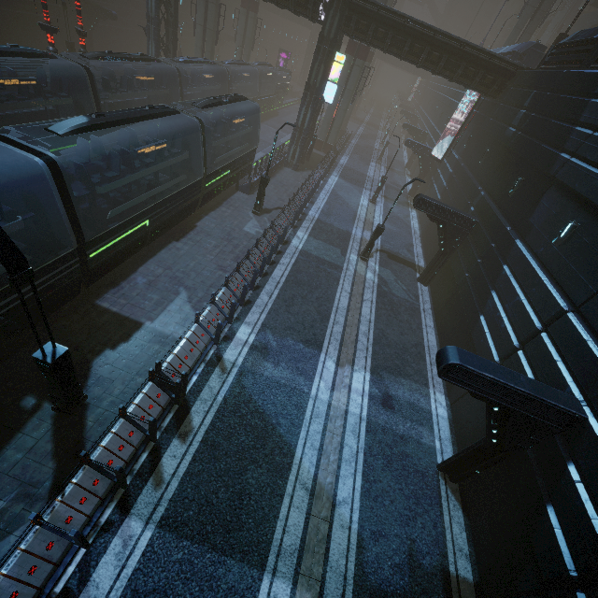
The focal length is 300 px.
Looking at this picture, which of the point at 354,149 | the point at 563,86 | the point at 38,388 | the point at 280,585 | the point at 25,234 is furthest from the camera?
the point at 354,149

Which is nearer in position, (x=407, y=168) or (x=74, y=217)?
(x=74, y=217)

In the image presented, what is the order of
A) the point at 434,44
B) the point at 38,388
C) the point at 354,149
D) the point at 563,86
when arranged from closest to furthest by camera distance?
the point at 38,388 < the point at 563,86 < the point at 434,44 < the point at 354,149

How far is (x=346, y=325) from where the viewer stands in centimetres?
1438

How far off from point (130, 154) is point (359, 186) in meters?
23.6

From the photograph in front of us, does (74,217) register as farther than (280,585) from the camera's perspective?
Yes

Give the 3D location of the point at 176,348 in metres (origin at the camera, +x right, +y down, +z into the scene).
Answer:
(-4.04, 1.61, 9.83)

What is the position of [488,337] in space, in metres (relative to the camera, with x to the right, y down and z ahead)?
(7.48, 1.53, 11.82)

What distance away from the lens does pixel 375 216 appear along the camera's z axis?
84.7 feet

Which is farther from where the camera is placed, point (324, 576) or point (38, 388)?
point (38, 388)

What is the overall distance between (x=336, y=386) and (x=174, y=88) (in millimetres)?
24231

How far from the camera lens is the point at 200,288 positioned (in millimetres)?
13148

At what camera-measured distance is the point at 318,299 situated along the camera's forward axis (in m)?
15.1

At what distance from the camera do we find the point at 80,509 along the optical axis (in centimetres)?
656

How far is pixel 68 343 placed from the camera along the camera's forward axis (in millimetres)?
9586

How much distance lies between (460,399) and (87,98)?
76.7 feet

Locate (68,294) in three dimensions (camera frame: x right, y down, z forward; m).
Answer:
(-8.02, -0.15, 10.41)

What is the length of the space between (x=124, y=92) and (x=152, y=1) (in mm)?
9973

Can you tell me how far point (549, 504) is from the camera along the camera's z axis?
286 inches

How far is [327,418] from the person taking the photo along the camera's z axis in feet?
34.7

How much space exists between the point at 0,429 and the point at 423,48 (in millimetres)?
28776

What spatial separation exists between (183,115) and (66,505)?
15.4 meters

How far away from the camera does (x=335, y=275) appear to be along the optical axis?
56.6ft
